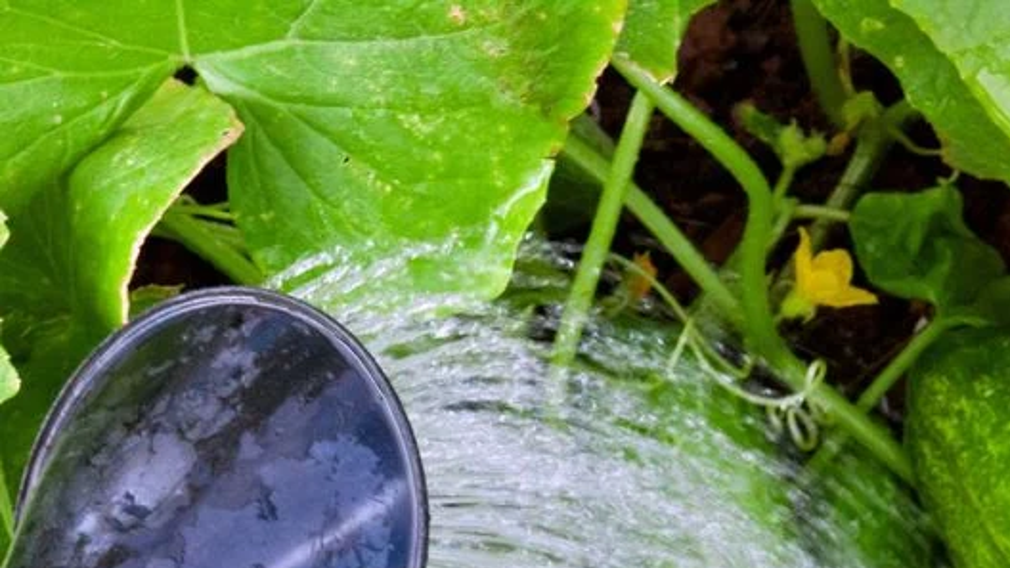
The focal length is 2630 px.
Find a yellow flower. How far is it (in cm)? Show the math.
Location: (821, 282)
Endpoints: (796, 268), (875, 301)
Size in pixels = sqrt((875 - 796)**2 + (301 - 268)**2) = 86 px
Actual size ~ 2.2 cm
Depth = focal length * actual size / size in pixels = 2630 * 2.2 / 86 = 67.3 cm
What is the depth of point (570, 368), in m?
0.656
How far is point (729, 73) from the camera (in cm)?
76.8
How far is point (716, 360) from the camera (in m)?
0.675
